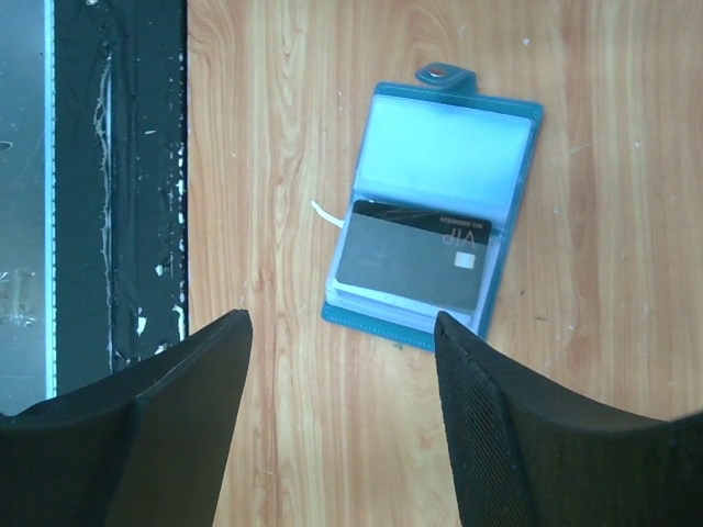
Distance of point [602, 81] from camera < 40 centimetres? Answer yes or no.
Yes

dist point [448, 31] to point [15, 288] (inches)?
~15.3 inches

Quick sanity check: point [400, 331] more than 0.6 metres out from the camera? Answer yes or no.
No

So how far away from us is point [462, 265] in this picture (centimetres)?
~27.6 centimetres

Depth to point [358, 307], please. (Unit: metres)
~0.293 metres

